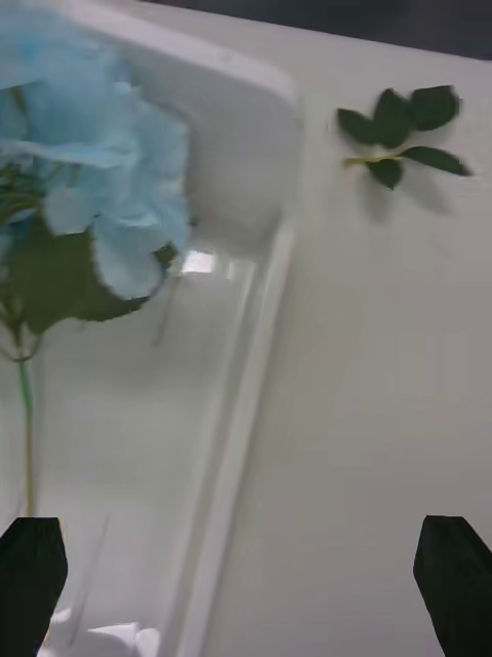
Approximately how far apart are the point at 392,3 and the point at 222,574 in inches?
20.03

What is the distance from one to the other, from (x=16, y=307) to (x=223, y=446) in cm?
14.7

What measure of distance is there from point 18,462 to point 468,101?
46.4cm

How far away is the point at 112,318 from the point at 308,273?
0.145 meters

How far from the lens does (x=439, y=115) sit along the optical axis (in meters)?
0.349

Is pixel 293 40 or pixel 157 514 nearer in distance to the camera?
pixel 157 514

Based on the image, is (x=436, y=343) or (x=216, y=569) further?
(x=436, y=343)

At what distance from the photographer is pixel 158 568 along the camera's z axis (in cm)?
23.9

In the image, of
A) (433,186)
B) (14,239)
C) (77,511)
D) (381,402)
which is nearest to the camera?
(14,239)

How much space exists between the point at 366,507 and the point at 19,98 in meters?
0.299

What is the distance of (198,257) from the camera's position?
28.1 cm

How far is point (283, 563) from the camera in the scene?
261 mm

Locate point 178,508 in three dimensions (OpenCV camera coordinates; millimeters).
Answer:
(-40, 111, 247)

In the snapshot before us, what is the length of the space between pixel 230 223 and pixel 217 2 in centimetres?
21.4

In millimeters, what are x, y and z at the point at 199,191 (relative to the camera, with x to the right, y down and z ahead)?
(-29, -91, 266)

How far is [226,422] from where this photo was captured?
252 mm

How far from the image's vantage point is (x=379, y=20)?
0.374m

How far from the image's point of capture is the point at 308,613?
0.846 ft

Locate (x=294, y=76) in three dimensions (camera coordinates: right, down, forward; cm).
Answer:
(4.3, -21.4, 33.8)

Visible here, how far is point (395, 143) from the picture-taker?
333mm

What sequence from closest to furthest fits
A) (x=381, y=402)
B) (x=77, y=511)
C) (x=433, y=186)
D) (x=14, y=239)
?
1. (x=14, y=239)
2. (x=77, y=511)
3. (x=381, y=402)
4. (x=433, y=186)

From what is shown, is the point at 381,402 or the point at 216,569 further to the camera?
the point at 381,402

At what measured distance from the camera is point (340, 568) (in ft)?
0.875
